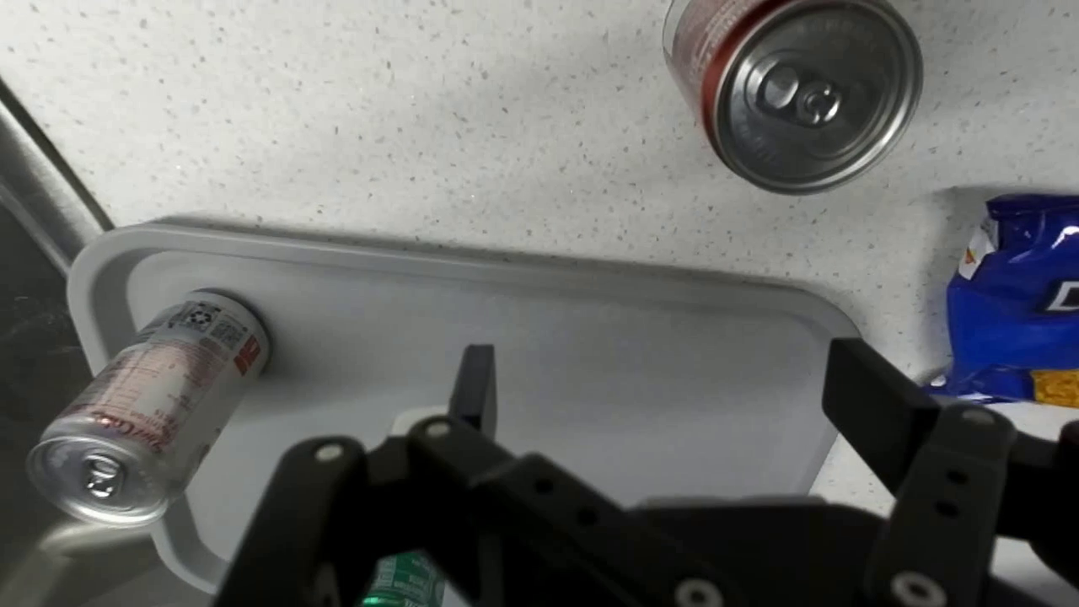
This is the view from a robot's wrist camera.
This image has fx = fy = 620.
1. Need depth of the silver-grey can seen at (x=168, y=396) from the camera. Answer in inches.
Depth: 10.3 inches.
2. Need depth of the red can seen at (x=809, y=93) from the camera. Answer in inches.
Depth: 6.5 inches.
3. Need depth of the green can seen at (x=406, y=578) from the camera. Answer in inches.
Depth: 12.5 inches.
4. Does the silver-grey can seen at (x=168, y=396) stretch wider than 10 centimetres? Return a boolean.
False
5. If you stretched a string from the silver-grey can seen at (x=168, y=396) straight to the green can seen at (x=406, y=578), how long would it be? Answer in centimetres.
14.7 centimetres or so.
